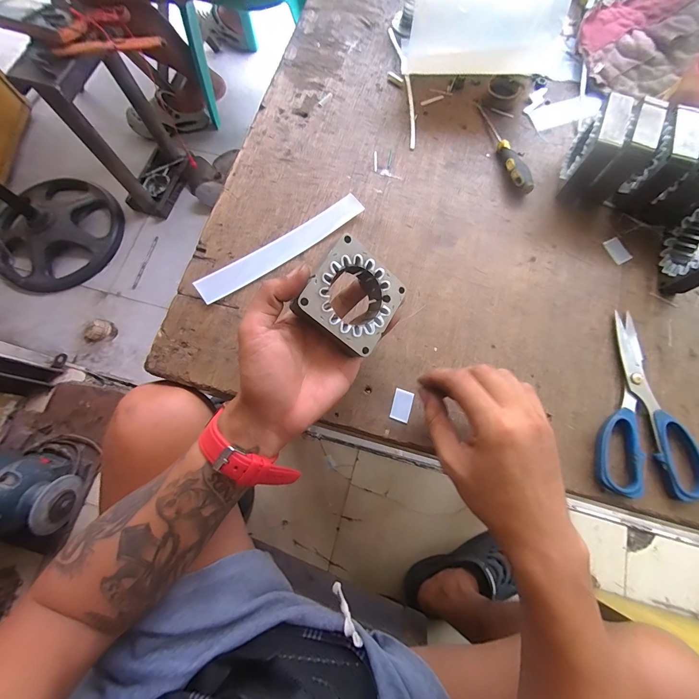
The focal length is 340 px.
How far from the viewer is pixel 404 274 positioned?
37.2cm

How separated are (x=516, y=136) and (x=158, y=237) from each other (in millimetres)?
1145

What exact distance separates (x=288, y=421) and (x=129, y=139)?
1462 mm

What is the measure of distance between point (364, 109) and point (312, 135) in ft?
0.256

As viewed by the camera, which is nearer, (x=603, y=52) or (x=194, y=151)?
(x=603, y=52)

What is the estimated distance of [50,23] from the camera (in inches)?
27.18

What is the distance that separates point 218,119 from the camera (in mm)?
1244

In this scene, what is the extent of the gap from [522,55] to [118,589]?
28.94 inches

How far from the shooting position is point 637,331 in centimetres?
35.0

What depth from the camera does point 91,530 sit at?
0.884 feet

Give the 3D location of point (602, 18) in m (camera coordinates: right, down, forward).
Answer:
(0.331, -0.432, 0.443)

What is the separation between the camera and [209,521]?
0.903 feet

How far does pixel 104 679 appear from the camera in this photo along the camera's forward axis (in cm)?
32.1

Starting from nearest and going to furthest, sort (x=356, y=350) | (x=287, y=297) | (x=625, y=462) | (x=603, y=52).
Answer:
(x=287, y=297) < (x=356, y=350) < (x=625, y=462) < (x=603, y=52)

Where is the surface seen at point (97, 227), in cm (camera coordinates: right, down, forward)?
(-90.6, -44.0, 121.8)

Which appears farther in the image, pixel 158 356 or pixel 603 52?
pixel 603 52

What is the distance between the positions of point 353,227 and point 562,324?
0.249 m

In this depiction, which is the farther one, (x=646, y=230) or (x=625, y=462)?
(x=646, y=230)

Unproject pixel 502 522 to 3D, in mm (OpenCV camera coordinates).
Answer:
(104, 116, 228)

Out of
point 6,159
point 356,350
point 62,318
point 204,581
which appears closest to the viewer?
point 356,350

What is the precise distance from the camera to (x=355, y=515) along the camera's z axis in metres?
0.753

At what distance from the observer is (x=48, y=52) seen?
0.717 metres

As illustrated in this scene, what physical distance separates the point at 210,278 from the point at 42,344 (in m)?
1.063
